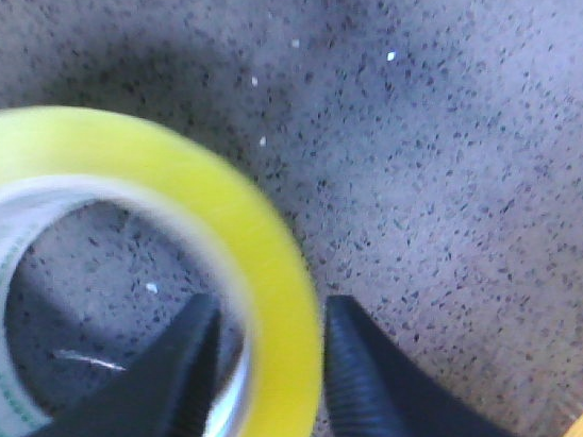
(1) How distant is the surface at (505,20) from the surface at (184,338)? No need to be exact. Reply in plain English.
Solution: Taking depth into account, the surface at (184,338) and the surface at (505,20) are 17 cm apart.
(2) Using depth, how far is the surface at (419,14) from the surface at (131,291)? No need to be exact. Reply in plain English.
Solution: In the real scene, the surface at (419,14) and the surface at (131,291) are separated by 14 cm, point to point.
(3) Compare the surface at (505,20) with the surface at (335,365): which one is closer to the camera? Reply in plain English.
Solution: Of the two, the surface at (505,20) and the surface at (335,365), the one nearest the camera is the surface at (335,365).
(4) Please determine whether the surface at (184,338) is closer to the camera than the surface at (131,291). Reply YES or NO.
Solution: YES
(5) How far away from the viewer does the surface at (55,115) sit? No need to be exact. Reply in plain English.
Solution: Looking through the camera, the surface at (55,115) is about 11 cm away.
